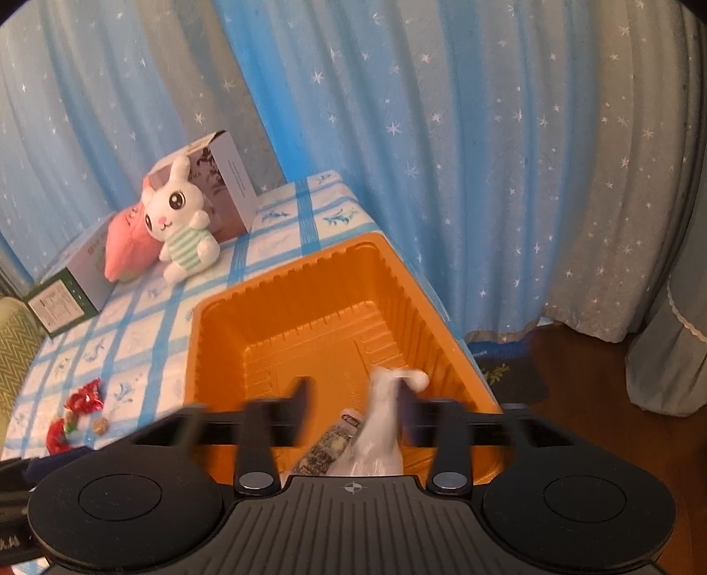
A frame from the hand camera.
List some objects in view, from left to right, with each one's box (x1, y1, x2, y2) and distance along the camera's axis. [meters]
red wrapped candy: [65, 378, 103, 414], 0.356 m
pink plush toy: [104, 201, 162, 281], 0.544 m
white bunny plush toy: [141, 156, 220, 284], 0.461 m
brown cardboard box: [147, 130, 258, 242], 0.500 m
orange plastic bin: [186, 233, 503, 483], 0.371 m

